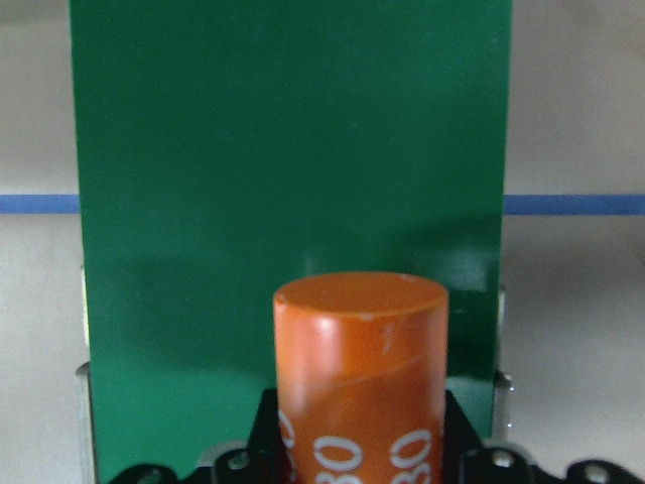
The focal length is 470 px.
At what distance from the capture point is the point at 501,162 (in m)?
0.157

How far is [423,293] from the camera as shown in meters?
0.127

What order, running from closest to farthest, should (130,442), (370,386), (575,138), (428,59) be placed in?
1. (370,386)
2. (428,59)
3. (130,442)
4. (575,138)

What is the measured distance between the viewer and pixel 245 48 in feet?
0.513

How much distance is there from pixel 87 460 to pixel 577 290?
233mm

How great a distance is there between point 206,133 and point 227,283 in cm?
5.3

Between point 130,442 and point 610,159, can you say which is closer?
point 130,442

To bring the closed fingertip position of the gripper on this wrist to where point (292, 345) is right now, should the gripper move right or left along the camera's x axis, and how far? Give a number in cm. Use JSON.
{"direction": "left", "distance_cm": 2.1}

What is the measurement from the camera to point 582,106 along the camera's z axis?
0.223m

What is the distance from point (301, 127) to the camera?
0.521 feet

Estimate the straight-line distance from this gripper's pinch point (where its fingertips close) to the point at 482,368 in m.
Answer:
0.046

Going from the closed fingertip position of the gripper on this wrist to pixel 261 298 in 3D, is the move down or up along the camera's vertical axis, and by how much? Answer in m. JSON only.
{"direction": "up", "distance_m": 0.038}

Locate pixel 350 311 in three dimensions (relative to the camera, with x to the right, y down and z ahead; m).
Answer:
(0.006, 0.017, 0.114)

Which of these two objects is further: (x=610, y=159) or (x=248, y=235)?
(x=610, y=159)

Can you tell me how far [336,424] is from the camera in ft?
0.374

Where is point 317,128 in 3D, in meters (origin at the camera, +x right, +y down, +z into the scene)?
(-0.003, -0.038, 0.159)

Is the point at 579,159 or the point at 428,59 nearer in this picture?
the point at 428,59

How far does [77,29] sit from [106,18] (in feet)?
0.034

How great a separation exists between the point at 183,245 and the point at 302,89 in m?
0.068

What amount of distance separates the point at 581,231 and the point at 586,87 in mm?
69

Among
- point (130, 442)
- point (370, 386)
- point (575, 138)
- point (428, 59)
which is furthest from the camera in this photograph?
point (575, 138)

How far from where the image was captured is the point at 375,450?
0.114m

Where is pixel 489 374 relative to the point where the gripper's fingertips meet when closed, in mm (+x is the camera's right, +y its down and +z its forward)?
(46, -11, 7)

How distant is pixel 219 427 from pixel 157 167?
0.322 ft

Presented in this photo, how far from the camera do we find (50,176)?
0.241m

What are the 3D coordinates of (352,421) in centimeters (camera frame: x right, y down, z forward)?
(0.6, 4.4, 11.3)

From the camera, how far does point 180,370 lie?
0.172 metres
